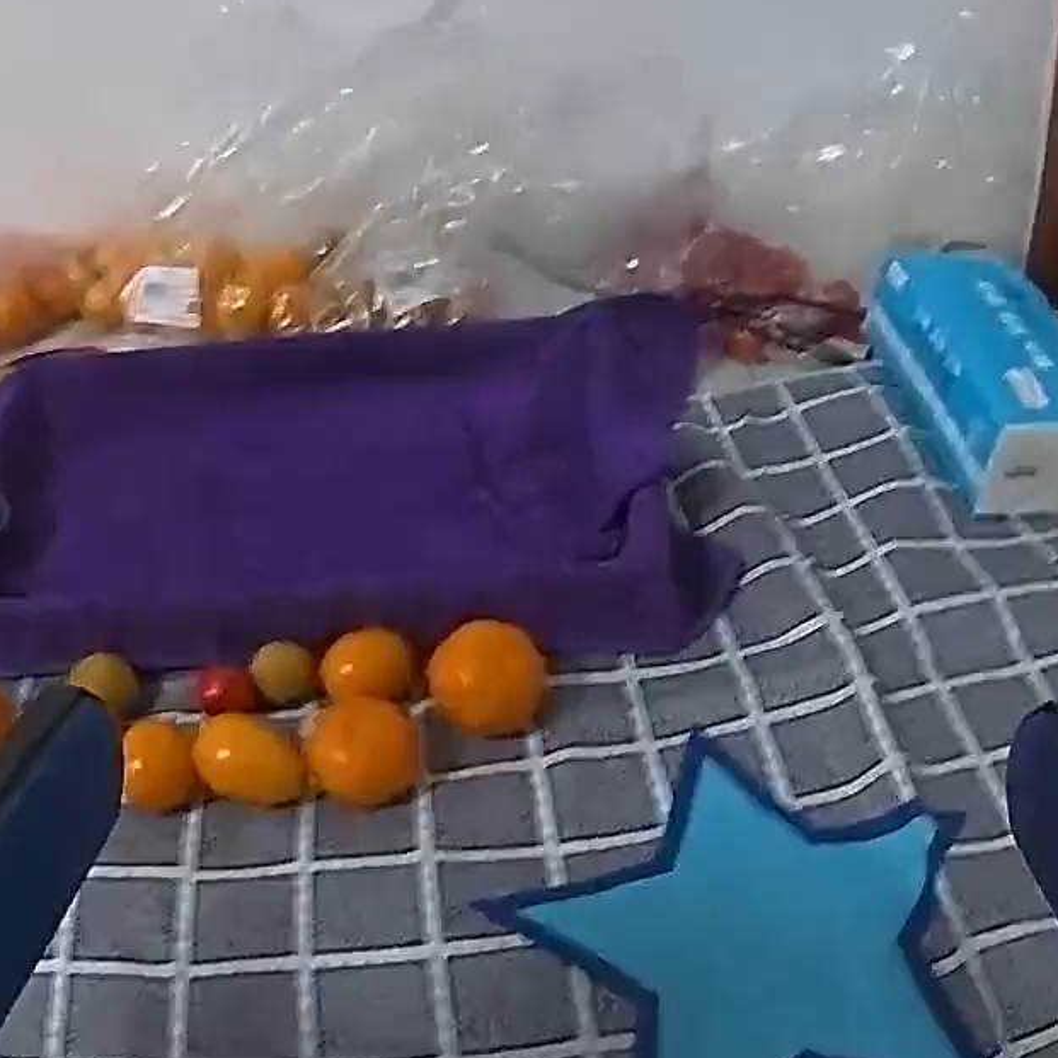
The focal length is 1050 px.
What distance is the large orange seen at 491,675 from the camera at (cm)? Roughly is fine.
approximately 37 cm
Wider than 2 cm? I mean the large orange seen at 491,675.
yes
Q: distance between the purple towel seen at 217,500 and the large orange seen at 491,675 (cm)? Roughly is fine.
approximately 20 cm
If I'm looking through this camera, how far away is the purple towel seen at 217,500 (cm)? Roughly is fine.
approximately 50 cm
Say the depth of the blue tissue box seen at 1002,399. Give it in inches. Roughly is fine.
approximately 18 in
